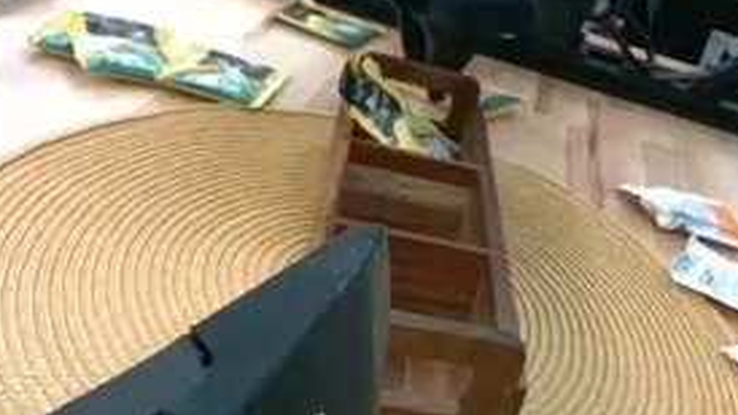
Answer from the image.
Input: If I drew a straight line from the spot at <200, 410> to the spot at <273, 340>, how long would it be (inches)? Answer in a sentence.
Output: Measured point to point, the spot at <200, 410> and the spot at <273, 340> are 0.5 inches apart.
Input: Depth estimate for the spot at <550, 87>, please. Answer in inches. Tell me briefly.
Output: The depth of the spot at <550, 87> is 26.8 inches.
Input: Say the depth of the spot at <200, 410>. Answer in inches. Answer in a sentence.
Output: From where the picture was taken, the spot at <200, 410> is about 2.6 inches away.
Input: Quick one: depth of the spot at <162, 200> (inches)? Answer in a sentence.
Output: By my estimate, the spot at <162, 200> is 16.2 inches from the camera.
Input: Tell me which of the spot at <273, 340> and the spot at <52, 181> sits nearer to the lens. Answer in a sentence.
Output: In the depth comparison of the spot at <273, 340> and the spot at <52, 181>, the closer one is the spot at <273, 340>.
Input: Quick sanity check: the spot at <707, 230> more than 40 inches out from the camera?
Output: No.
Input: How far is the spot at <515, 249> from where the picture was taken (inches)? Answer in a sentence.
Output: The range from the camera to the spot at <515, 249> is 17.2 inches.
